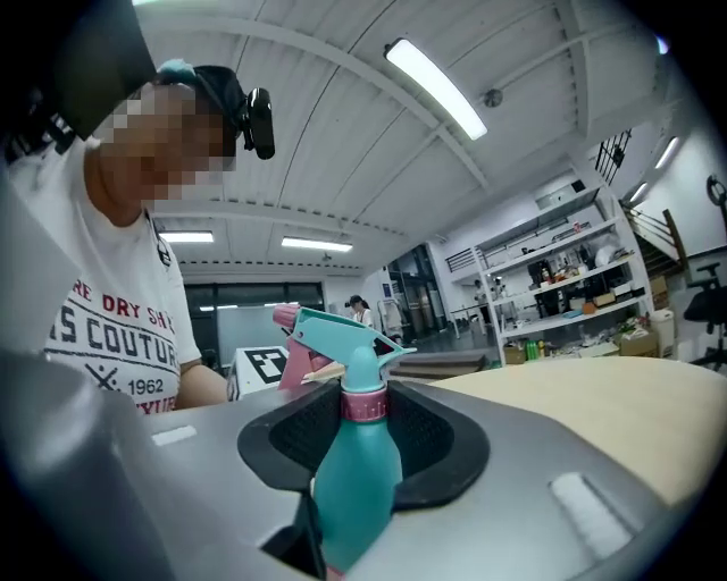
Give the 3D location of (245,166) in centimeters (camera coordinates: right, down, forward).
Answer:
(-127.4, -142.8, 138.6)

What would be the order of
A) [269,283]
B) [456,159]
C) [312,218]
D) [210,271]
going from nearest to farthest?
1. [456,159]
2. [312,218]
3. [210,271]
4. [269,283]

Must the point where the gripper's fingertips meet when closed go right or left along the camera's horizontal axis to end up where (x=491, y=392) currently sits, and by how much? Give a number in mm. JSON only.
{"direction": "right", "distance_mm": 422}

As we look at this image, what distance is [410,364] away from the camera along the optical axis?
332.5 cm

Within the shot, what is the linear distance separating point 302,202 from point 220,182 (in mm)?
1092

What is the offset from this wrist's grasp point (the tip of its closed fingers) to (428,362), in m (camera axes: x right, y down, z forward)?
(1.247, 1.184, 2.890)

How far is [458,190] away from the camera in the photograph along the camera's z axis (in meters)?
2.352

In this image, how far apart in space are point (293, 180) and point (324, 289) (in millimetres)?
2982

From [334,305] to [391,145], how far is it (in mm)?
3295

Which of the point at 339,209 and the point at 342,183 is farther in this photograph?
the point at 339,209

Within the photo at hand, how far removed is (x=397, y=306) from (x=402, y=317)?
0.366 meters

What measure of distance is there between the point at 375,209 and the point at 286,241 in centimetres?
149.6

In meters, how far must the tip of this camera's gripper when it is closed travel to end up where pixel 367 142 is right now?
2.195

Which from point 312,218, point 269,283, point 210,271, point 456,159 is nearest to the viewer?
point 456,159

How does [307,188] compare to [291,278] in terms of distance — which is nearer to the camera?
[307,188]

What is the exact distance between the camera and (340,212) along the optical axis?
256.2cm

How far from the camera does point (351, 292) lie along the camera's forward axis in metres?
4.838

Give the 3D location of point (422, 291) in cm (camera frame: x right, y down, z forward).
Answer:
(204.7, -19.9, 575.4)

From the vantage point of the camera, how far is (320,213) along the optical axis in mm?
2500

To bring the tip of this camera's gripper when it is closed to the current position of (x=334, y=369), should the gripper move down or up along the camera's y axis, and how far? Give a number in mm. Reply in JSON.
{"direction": "down", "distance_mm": 596}

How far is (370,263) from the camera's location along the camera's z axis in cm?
472.1

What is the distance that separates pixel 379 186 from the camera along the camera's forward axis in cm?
215.9

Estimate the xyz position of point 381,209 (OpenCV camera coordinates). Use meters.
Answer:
(0.304, -1.456, 2.659)

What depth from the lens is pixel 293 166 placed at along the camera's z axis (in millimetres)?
1586

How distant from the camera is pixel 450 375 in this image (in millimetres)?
2610

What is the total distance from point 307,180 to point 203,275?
10.319 feet

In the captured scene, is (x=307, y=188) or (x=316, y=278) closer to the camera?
(x=307, y=188)
